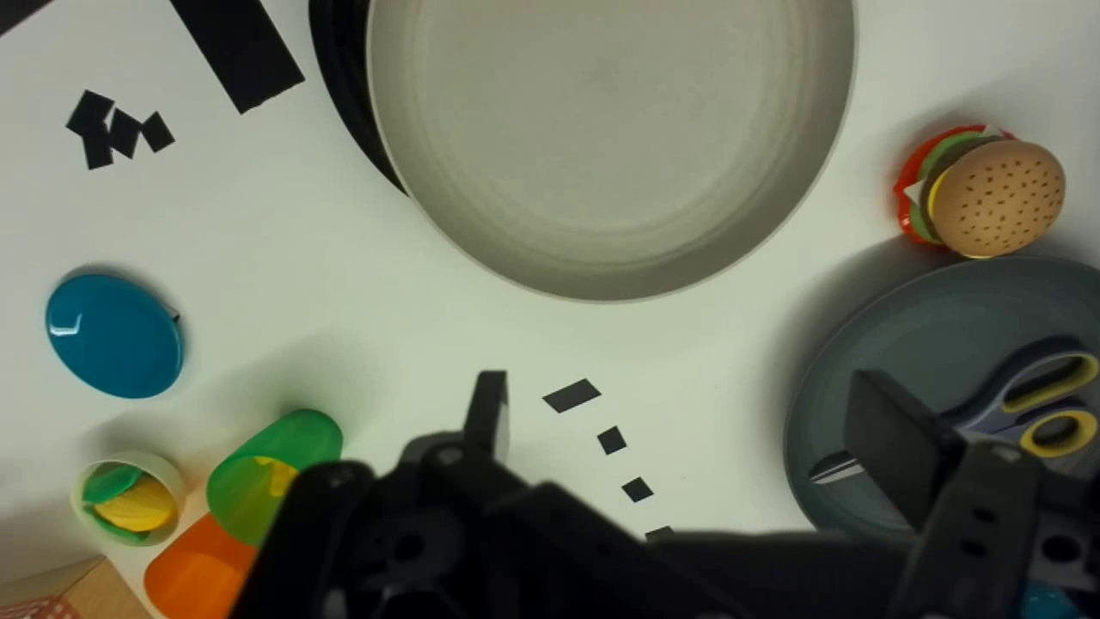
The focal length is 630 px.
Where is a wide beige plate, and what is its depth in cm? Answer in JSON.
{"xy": [601, 267], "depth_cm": 38.0}
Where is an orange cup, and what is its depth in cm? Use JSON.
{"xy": [196, 572], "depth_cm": 45.8}
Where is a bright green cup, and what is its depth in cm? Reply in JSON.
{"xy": [302, 438], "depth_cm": 44.1}
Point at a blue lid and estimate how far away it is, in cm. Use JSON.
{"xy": [117, 334], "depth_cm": 45.2}
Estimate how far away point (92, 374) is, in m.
0.465
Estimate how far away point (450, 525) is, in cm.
10.7
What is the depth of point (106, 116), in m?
0.398
